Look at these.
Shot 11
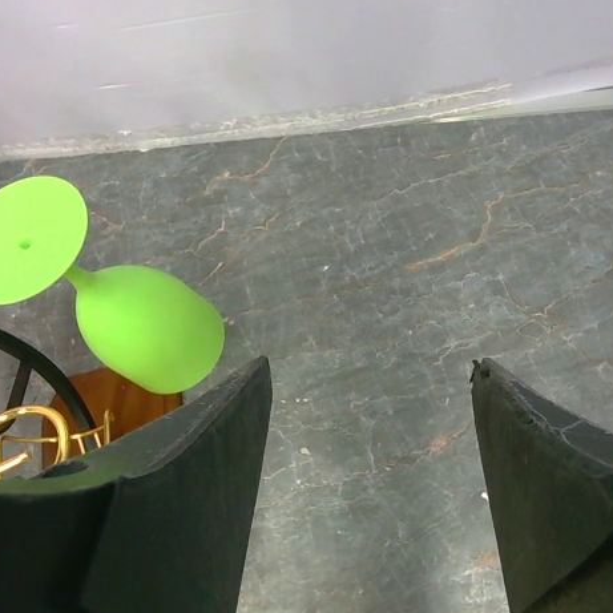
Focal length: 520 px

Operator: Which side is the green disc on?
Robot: left
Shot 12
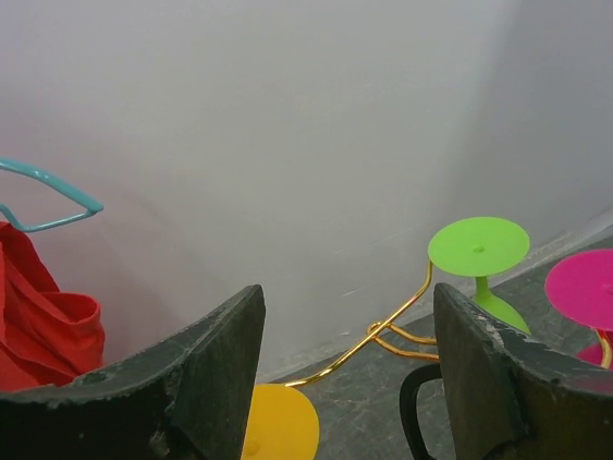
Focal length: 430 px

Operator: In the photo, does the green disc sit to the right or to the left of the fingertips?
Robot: right
